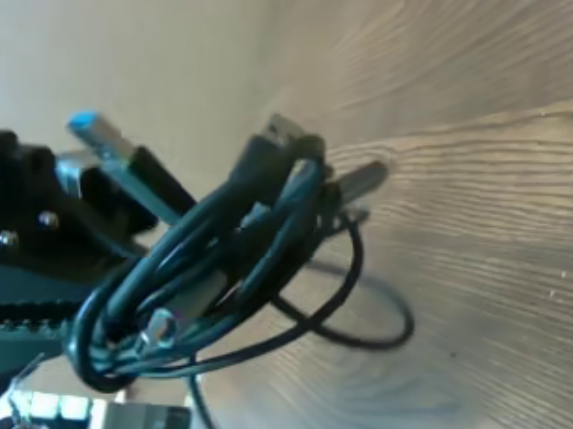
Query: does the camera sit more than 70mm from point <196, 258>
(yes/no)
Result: yes
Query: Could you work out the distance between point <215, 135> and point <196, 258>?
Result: about 792mm
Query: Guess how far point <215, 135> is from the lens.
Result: about 932mm
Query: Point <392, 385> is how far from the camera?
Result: about 389mm
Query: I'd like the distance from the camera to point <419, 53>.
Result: about 451mm
